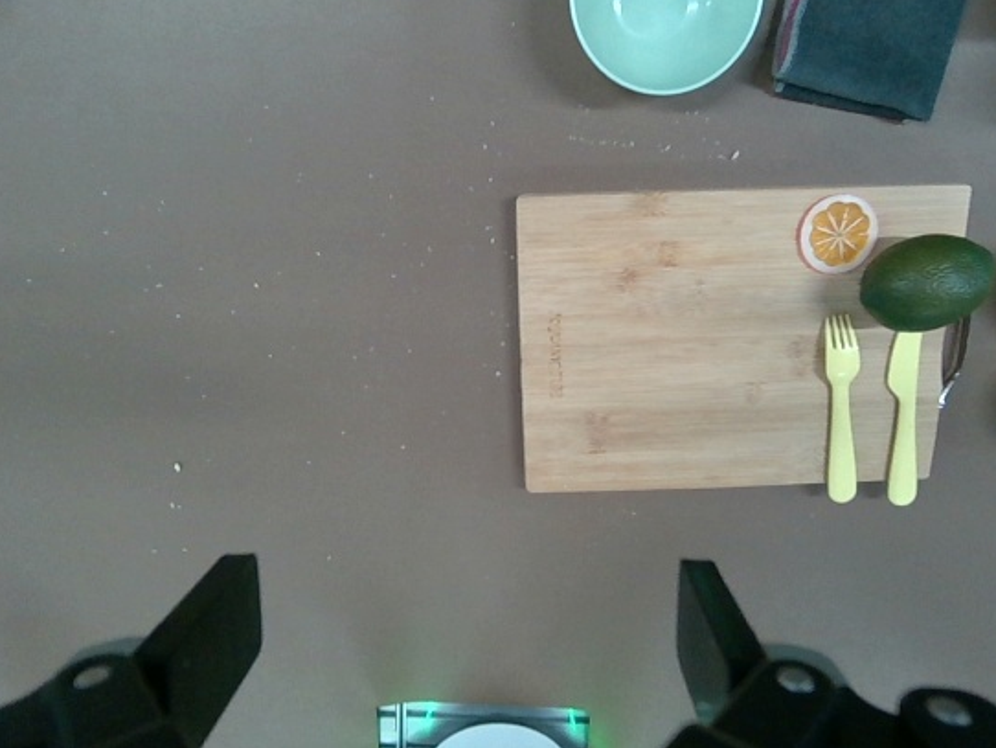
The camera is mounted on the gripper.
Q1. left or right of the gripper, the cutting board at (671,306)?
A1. right

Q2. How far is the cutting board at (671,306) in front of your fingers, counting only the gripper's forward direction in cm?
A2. 37.0 cm

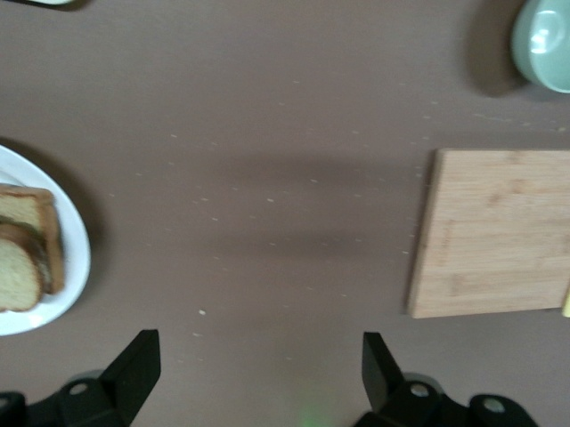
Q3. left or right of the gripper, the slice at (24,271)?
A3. left

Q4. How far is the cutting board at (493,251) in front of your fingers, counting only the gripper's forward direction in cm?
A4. 29.1 cm

